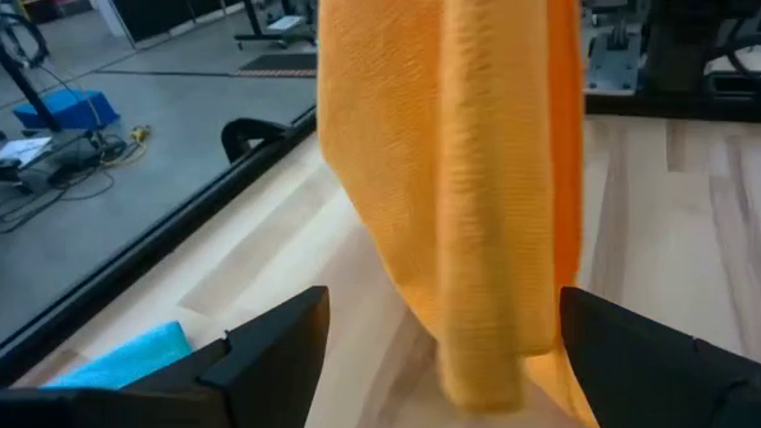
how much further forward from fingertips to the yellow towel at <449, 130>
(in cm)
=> 0.7 cm
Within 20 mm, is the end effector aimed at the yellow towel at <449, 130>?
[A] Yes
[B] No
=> B
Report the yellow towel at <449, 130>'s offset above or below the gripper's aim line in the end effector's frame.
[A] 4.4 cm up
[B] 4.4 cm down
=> A
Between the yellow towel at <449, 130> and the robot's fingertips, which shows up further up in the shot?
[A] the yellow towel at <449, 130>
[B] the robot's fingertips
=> A
